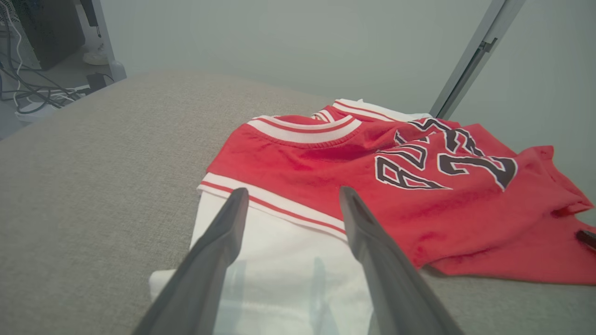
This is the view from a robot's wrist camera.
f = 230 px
> Is the point at (121, 32) farther from the camera than the point at (223, 259), or is it the other way around? Answer in a sentence.
I'd go with the point at (121, 32).
> How far away does the point at (290, 242) sit from the point where this was shot? Tell me briefly.
0.156 metres.
> Which of the point at (264, 278) and the point at (396, 134) is at the greater distance from the camera? Answer in a sentence.
The point at (396, 134) is farther.
> So how far away from us is the point at (182, 122) in this picture? Tell me briefly.
Depth: 0.250 metres.
